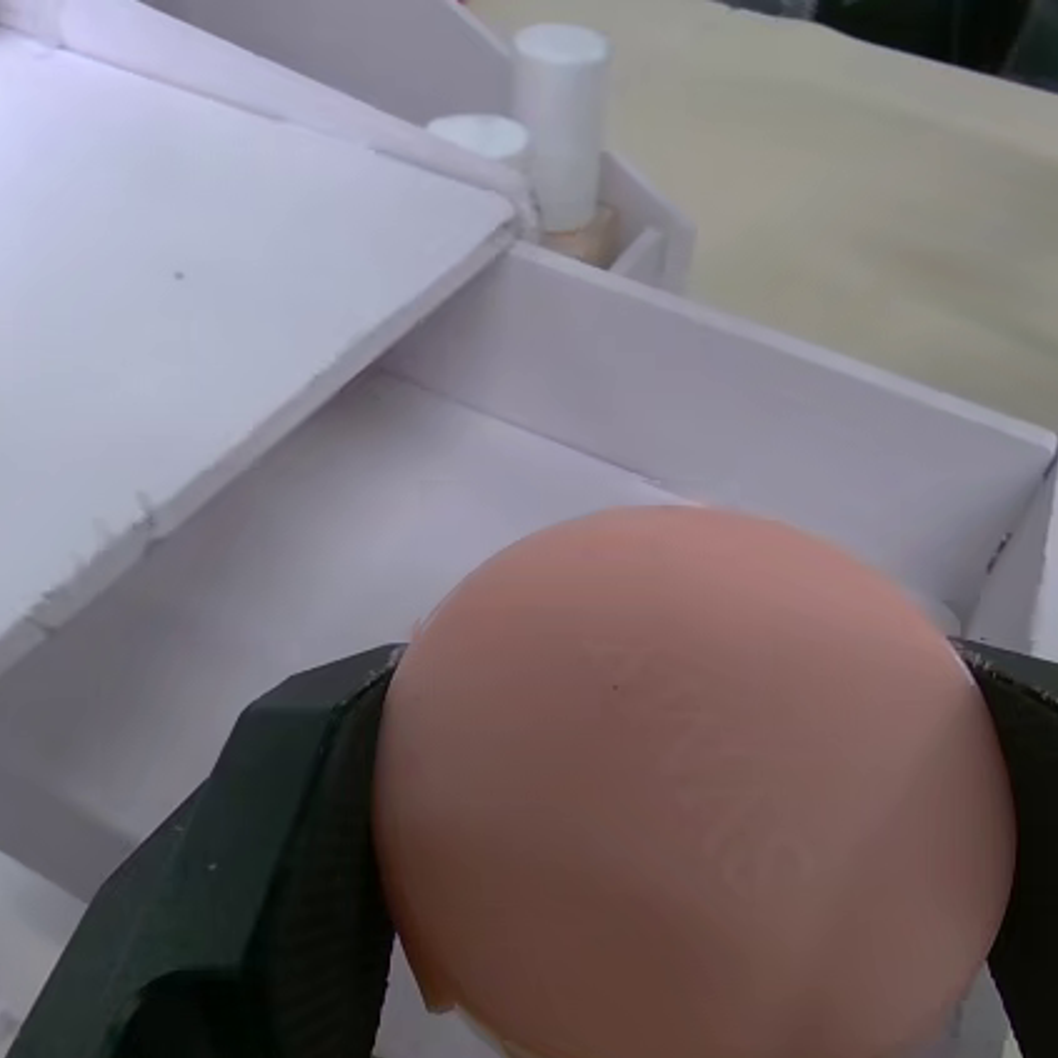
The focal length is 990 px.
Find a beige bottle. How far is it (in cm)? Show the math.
Pixel: (694, 811)
Endpoints: (376, 816), (1011, 816)
Apparent size = 1011 − 376 = 635 px
Physical size ≈ 5.1 cm
Depth = focal length × physical size / apparent size = 990 × 5.1 / 635 = 8.0 cm
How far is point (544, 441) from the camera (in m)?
0.21
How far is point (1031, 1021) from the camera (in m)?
0.07
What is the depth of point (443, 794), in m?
0.07
